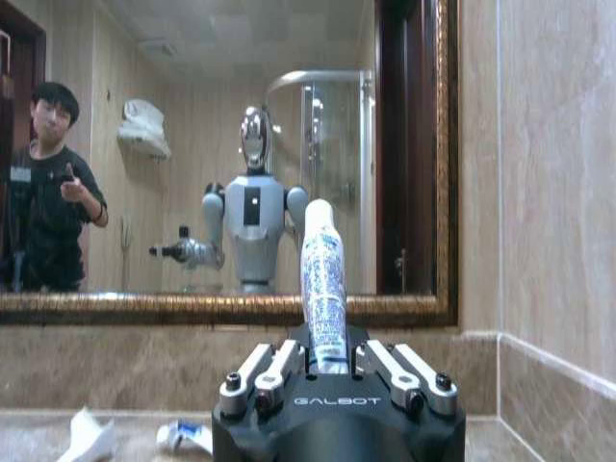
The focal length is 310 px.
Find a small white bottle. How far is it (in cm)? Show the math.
Location: (323, 293)
Edge pixels: (302, 287), (345, 285)
Span in pixels = sqrt((345 - 302)**2 + (287 - 285)**2) = 43 px
Physical span ~ 3.2 cm
Distance = focal length * physical span / span in pixels = 310 * 3.2 / 43 = 23.1 cm
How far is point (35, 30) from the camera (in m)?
2.04
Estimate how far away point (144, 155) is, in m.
2.76
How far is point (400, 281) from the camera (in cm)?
168.2
